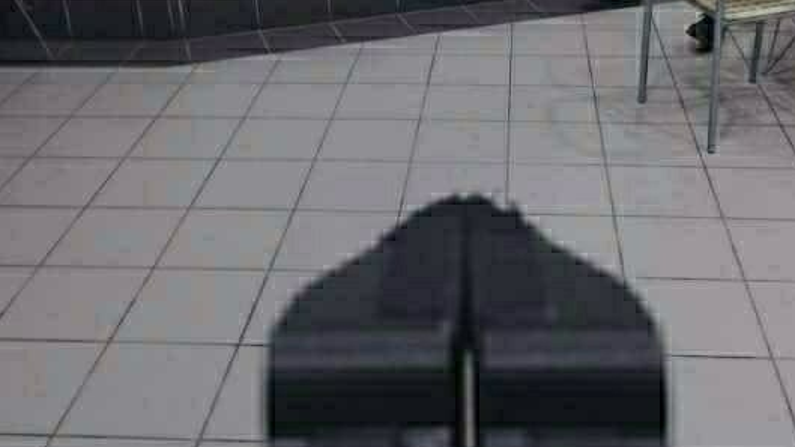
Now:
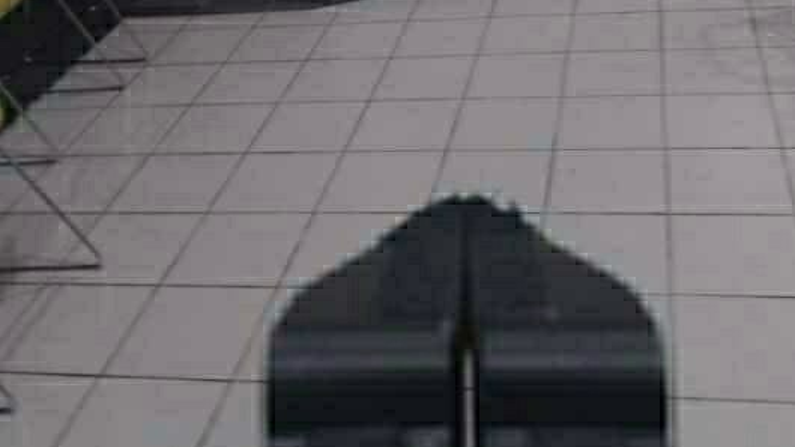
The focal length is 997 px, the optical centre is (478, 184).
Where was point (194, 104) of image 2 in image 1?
[36, 156]
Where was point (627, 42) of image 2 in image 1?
[476, 113]
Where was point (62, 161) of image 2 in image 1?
out of view
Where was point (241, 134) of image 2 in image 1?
[84, 187]
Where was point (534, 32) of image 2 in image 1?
[387, 99]
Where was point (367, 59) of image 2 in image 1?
[220, 118]
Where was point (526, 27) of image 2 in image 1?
[380, 95]
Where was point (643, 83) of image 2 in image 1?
[489, 152]
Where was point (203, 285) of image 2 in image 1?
[33, 337]
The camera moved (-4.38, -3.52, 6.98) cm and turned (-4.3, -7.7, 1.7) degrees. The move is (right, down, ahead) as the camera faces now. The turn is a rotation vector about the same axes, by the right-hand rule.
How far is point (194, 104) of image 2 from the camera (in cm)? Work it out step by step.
Match in image 1: (36, 156)
Lens distortion: small
Without the rotation = (36, 156) rotated by (4.3, 7.7, -1.7) degrees = (185, 95)
Disparity in x = 185 - 194 = -9 px, too small to triangulate
Depth ≈ 290.4 cm
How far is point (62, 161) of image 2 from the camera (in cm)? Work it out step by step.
Match in image 1: out of view, so can't triangulate
Depth ≈ 271.3 cm
